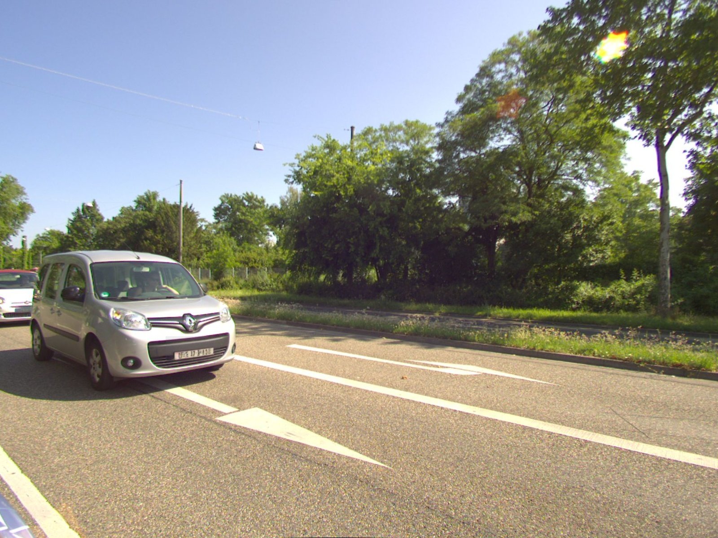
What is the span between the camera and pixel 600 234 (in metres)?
18.6

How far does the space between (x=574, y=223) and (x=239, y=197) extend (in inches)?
1971

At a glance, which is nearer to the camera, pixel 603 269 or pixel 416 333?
pixel 416 333

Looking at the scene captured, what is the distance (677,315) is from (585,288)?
4.12 meters

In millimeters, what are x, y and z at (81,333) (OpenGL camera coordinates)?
(-3480, -788, -5461)

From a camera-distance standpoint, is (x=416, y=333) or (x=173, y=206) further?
(x=173, y=206)

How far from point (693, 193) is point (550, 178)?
971cm

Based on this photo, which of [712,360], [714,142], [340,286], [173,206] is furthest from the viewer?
[173,206]

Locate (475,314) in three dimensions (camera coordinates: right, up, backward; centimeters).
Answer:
(453, -172, -1780)

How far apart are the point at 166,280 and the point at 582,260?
56.7 feet

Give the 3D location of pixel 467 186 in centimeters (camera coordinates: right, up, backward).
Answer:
(542, 402, -2275)

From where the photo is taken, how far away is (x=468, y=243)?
80.3ft

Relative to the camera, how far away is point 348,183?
2169 centimetres

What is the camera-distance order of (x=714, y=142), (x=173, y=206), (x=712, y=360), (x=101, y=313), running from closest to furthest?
(x=101, y=313) < (x=712, y=360) < (x=714, y=142) < (x=173, y=206)

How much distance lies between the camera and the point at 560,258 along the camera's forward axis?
19.2 m

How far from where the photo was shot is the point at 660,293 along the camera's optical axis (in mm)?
15819

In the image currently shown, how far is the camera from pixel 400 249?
21.7 metres

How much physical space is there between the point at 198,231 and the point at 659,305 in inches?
1789

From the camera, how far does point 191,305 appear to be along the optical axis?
227 inches

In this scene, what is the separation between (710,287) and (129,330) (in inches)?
844

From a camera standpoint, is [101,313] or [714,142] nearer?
[101,313]

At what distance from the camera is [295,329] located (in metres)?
11.2

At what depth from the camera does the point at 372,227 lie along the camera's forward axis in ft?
68.1
